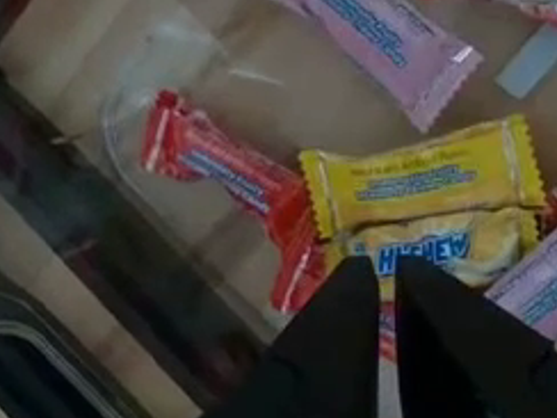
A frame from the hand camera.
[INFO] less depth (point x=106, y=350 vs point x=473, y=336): Point x=473, y=336
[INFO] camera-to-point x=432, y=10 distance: 0.20 m
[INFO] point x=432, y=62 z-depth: 0.20 m
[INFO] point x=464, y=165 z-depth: 0.19 m
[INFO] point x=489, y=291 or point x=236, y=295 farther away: Point x=236, y=295
